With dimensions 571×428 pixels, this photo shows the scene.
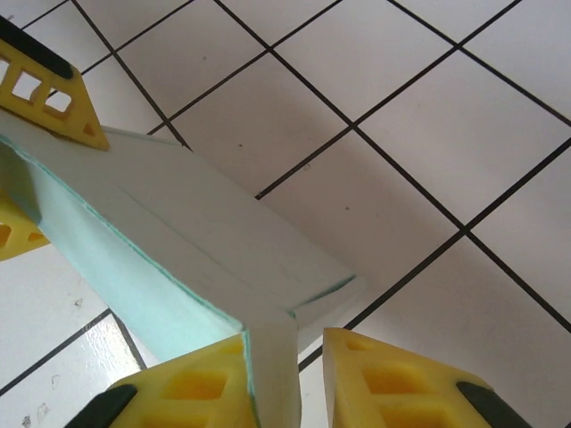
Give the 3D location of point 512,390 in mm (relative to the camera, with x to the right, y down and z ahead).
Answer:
(115, 87, 177)

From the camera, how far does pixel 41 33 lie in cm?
33.2

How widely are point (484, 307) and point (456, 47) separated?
7.27 inches

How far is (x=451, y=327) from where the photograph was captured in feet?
0.627

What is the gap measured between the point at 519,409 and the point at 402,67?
223 mm

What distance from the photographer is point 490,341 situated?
186 millimetres

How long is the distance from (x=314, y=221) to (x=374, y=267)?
0.153ft

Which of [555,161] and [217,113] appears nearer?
[555,161]

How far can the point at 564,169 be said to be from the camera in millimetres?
211

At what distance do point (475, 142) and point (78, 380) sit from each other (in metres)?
0.289

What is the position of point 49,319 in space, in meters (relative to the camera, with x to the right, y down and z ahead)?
(-0.154, 0.066, 0.227)

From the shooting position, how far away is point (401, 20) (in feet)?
0.889

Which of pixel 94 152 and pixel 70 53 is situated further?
pixel 70 53

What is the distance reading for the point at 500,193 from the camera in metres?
0.212

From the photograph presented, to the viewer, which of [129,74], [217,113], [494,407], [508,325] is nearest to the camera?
[494,407]

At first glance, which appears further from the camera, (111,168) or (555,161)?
(555,161)

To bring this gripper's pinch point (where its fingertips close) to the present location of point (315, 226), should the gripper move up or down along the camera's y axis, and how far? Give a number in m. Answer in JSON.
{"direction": "up", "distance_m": 0.029}

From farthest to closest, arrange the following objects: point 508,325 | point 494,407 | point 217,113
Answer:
point 217,113, point 508,325, point 494,407

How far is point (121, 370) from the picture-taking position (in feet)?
0.686

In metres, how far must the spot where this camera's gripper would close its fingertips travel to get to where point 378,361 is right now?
0.028

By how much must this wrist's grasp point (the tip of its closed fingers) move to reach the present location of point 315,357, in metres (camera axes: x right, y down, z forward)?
(0.015, 0.043, 0.103)

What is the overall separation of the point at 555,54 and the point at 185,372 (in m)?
0.302

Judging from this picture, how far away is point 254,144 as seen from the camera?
0.826 ft

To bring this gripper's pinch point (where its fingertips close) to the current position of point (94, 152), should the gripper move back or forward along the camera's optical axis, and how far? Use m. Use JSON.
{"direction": "forward", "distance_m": 0.051}

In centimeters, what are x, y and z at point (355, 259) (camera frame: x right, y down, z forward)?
(4.2, 2.5, 21.2)

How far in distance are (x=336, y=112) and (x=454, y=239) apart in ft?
0.382

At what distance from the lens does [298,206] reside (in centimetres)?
23.0
